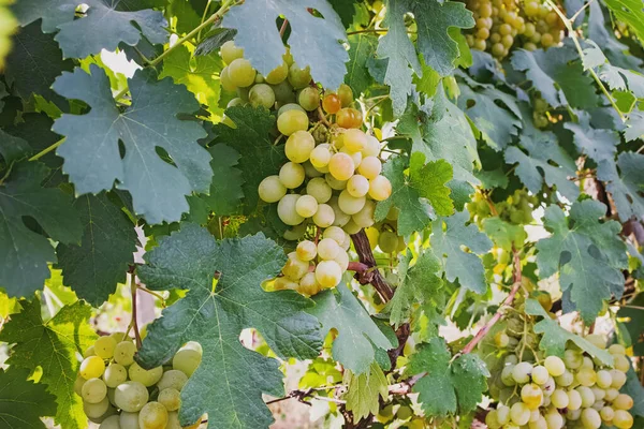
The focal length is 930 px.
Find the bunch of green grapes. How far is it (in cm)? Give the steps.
Position in the image: (503, 208)
Edges: (467, 208), (538, 203)
Apparent size = sqrt((538 - 467)^2 + (208 - 203)^2) = 71 px
Real size ≈ 8.3 cm
Distance = focal length * real size / apparent size = 930 * 8.3 / 71 = 108.7 cm
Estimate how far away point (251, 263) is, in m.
0.672
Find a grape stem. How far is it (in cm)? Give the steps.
Position in the image: (501, 307)
Edges: (467, 353), (517, 251)
Apparent size = sqrt((517 - 467)^2 + (353 - 251)^2) = 114 px
Real size ≈ 11.2 cm
Distance = focal length * real size / apparent size = 930 * 11.2 / 114 = 91.4 cm
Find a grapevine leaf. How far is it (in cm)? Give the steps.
Position in the image: (136, 141)
Edges: (55, 83), (206, 191)
Apparent size = sqrt((206 - 55)^2 + (191 - 83)^2) = 186 px
Real size ≈ 12.3 cm
Distance = focal length * real size / apparent size = 930 * 12.3 / 186 = 61.5 cm
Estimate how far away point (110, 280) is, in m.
0.684
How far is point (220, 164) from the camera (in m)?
0.711
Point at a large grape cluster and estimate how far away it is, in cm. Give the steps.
Position in the image: (313, 167)
Edges: (286, 56), (339, 281)
Apparent size = sqrt((339 - 286)^2 + (281 - 56)^2) = 231 px
Real size ≈ 17.7 cm
Distance = focal length * real size / apparent size = 930 * 17.7 / 231 = 71.3 cm
